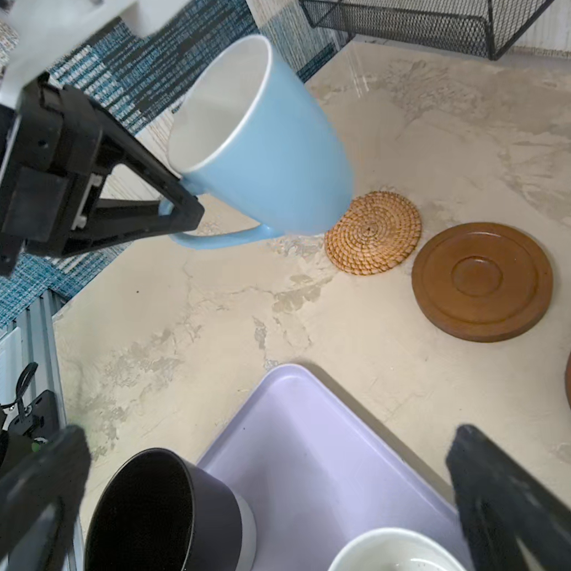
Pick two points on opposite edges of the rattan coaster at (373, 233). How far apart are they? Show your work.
Real span ≈ 10.7 cm
Edge pixels: (345, 271), (407, 197)
Span in the image = √((407 − 345)² + (271 − 197)²) = 97 px
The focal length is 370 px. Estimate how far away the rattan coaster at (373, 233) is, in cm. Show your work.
Distance = focal length × real span ÷ span in the image = 370 × 10.7 ÷ 97 = 40.8 cm
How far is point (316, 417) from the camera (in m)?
0.330
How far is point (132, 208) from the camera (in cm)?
20.8
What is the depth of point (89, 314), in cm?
57.7
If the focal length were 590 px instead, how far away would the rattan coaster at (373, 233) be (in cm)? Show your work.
Distance = focal length × real span ÷ span in the image = 590 × 10.7 ÷ 97 = 65.1 cm
